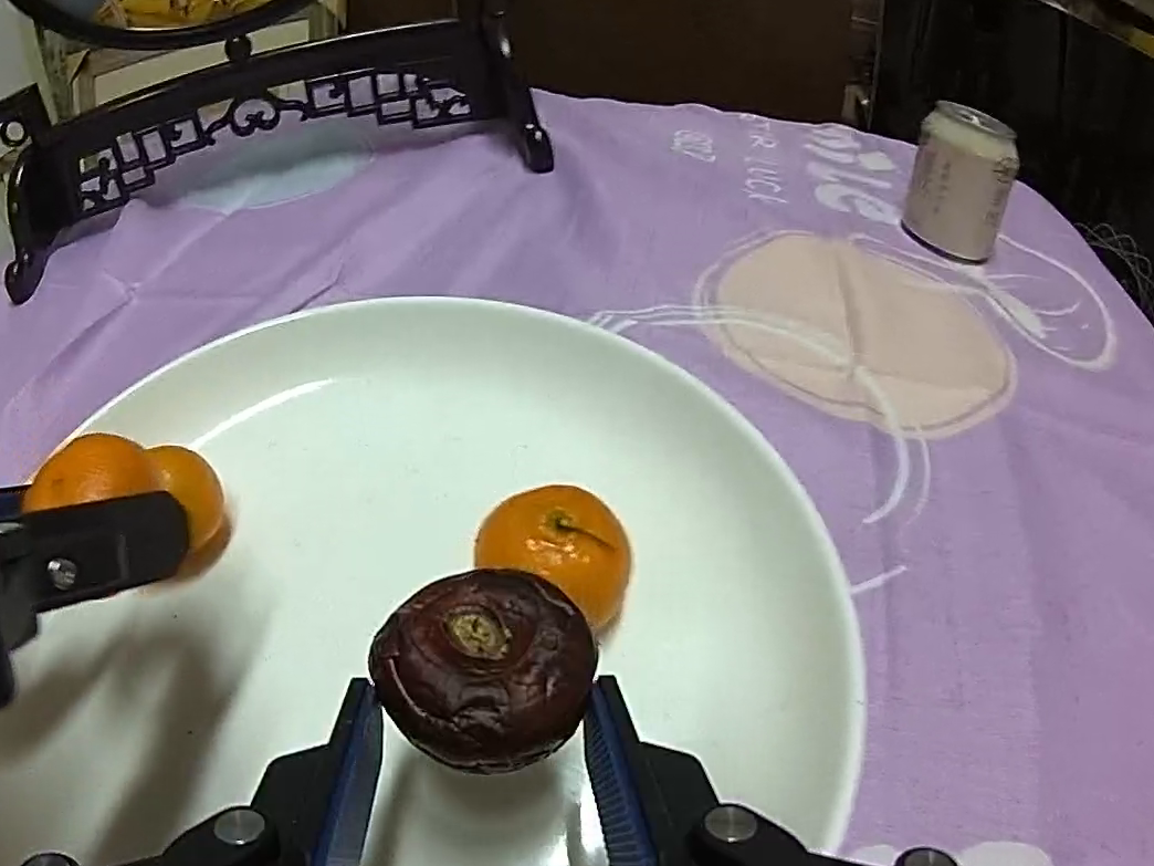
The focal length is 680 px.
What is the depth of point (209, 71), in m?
0.363
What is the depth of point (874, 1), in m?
0.672
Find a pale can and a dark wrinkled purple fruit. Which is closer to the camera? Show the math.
Pale can: at (962, 185), depth ≈ 28.7 cm
Dark wrinkled purple fruit: at (483, 688), depth ≈ 11.1 cm
Compare the depths: 11.1 < 28.7
Closer to the camera: dark wrinkled purple fruit
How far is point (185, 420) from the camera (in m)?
0.229
